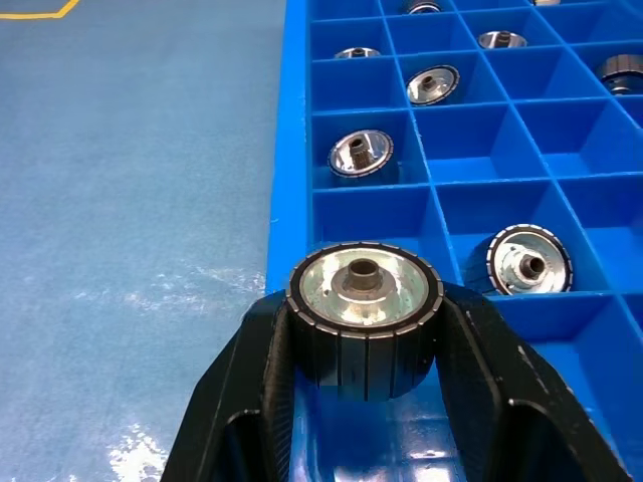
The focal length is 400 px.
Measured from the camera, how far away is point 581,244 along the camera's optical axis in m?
0.147

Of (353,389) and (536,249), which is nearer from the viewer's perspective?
(353,389)

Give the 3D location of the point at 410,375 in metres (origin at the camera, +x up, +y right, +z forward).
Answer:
(-0.030, 0.020, 0.091)

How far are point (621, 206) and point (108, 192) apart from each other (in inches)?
10.51

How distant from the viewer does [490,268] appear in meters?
0.149

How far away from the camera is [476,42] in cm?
23.6

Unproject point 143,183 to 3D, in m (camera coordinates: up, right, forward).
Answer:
(0.037, -0.107, 0.235)

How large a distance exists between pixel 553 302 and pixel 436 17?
21.6 cm

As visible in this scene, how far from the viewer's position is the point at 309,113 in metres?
0.185

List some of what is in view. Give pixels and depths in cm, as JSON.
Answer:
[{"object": "metal roller", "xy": [364, 315], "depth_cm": 8.8}]

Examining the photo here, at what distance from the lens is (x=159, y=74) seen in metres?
0.311

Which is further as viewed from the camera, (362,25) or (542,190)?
(362,25)

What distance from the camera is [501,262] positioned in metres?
0.152

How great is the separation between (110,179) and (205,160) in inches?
2.29

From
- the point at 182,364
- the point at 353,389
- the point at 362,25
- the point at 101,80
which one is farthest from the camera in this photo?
the point at 101,80

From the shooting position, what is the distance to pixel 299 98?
17.8cm

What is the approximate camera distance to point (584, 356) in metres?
0.146

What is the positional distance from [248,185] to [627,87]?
217 mm
